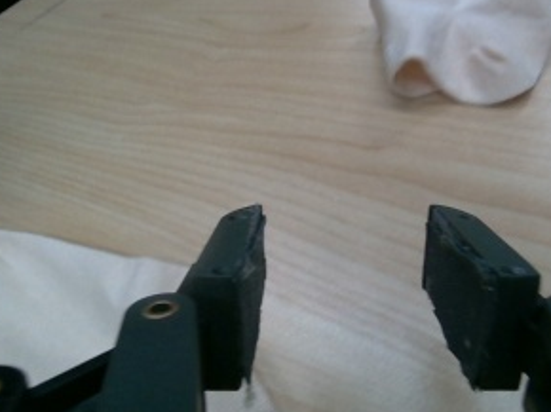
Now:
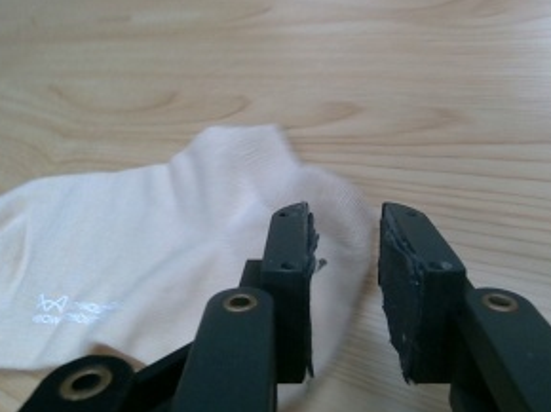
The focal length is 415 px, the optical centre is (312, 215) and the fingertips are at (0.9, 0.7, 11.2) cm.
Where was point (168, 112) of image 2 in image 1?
[302, 35]
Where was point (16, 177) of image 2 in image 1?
[181, 68]
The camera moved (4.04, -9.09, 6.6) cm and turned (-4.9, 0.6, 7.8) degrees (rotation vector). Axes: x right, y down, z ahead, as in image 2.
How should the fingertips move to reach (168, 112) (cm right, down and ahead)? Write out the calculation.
Match in image 1: (302, 35)
Lens distortion: small
Without the rotation = (302, 35) rotated by (4.9, -0.6, -7.8) degrees = (269, -5)
Parallax in y = -5 - 112 = -117 px
Pixels from centre = -5 - 215 = -220 px
Depth = (focal length * move down - pixels from centre * move ahead) / parallax = (415 * (-9.09) - (-220) * 6.6) / (-117) = (-3772.35 - (-1452)) / (-117) = -2320.35 / (-117) = 19.8 cm
Right of the camera = (x - centre x) * depth / focal length = (168 - 312) * 19.8 / 415 = -6.9 cm
Down from the camera = (y - centre y) * depth / focal length = (112 - 215) * 19.8 / 415 = -4.9 cm
From the fingertips = (right, down, depth) - fingertips = (-6.9, -4.9, 19.8) - (0.9, 0.7, 11.2) = (-7.8, -5.6, 8.6) cm
Between the fingers? no
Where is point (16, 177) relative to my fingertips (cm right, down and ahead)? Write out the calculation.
Match in image 1: (181, 68)
Lens distortion: small
Without the rotation = (181, 68) rotated by (4.9, -0.6, -7.8) degrees = (150, 47)
Parallax in x = 150 - 16 = 134 px
Pixels from centre = 150 - 312 = -162 px
Depth = (focal length * move right - pixels from centre * move ahead) / parallax = (415 * 4.04 - (-162) * 6.6) / 134 = (1676.6 - (-1069.2)) / 134 = 2745.8 / 134 = 20.5 cm
Right of the camera: about -14.8 cm
Down from the camera: about -1.9 cm
From the fingertips = (right, down, depth) - fingertips = (-14.8, -1.9, 20.5) - (0.9, 0.7, 11.2) = (-15.7, -2.6, 9.3) cm
Between the fingers? no
